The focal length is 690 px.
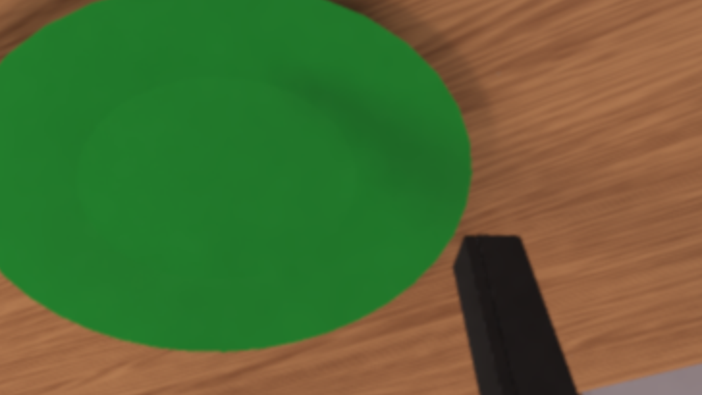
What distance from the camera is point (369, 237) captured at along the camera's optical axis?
0.32 m

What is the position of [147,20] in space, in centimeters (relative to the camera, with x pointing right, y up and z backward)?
(-6.5, 5.7, -21.7)

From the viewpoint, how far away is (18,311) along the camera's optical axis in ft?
1.09

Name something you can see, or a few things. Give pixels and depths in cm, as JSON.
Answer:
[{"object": "plate", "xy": [213, 166], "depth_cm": 27.9}]

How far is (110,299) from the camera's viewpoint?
317mm

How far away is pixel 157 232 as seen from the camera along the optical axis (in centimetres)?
30.1

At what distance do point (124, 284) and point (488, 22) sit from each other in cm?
19.5

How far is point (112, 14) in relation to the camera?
0.694ft

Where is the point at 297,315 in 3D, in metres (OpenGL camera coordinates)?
(-0.027, -0.058, -0.343)

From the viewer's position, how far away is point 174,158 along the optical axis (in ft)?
0.89

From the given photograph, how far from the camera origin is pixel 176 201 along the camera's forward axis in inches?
11.39

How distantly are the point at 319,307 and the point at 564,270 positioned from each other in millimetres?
125

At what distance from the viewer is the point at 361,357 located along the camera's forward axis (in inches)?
15.83
